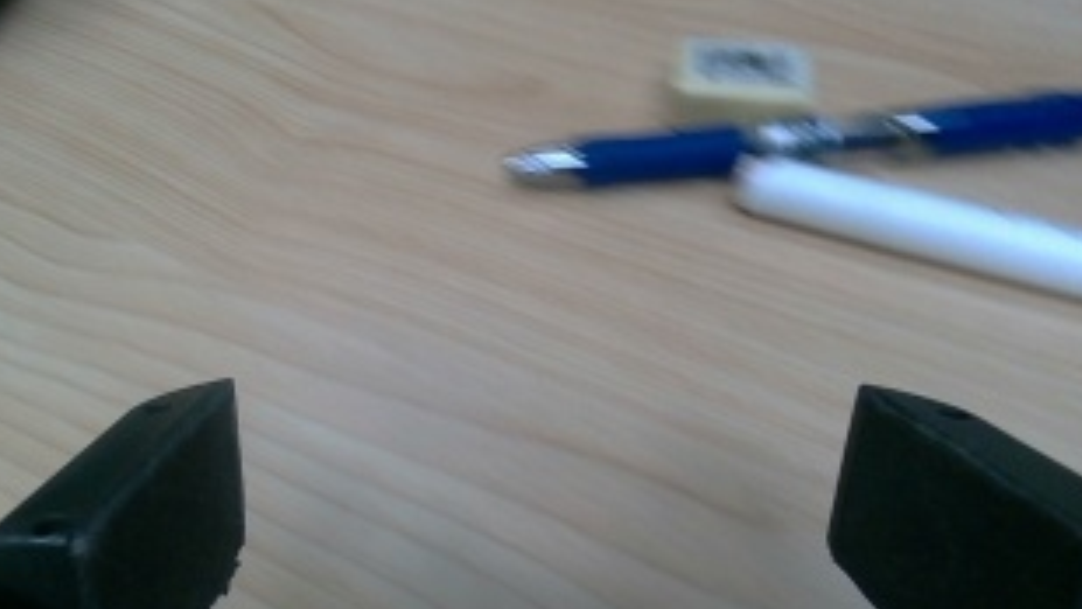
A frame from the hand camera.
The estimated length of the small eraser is 35 millimeters.
